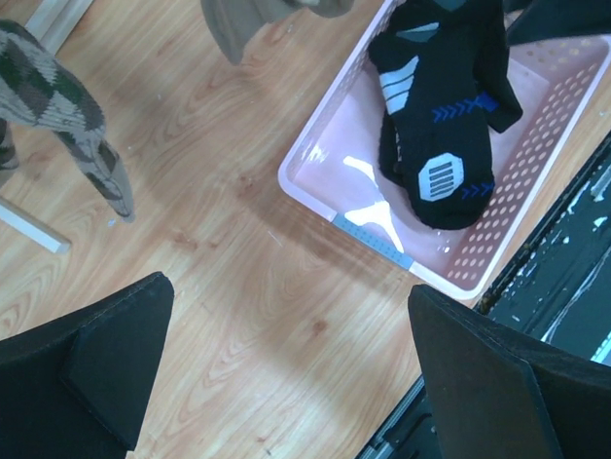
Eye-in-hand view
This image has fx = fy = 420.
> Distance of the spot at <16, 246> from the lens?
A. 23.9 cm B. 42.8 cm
B.
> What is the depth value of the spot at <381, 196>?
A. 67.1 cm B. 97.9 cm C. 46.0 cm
C.
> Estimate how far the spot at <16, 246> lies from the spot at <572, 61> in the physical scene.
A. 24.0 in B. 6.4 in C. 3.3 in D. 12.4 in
A.
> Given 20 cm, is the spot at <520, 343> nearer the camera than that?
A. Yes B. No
A.
